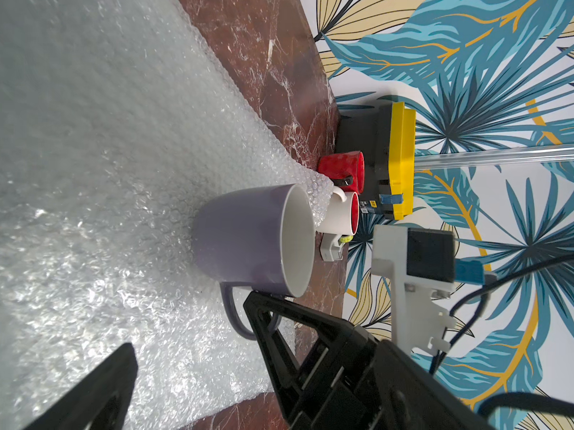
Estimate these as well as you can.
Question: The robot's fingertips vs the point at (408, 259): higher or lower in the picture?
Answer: Lower

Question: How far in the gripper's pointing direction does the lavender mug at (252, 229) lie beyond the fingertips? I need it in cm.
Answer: About 9.1 cm

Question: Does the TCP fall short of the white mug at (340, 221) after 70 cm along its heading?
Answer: No

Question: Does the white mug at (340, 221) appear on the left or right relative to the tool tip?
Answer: Right

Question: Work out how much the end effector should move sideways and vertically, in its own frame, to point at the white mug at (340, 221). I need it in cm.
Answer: Right: 17.3 cm; down: 14.3 cm

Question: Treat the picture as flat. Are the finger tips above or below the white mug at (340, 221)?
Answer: Below

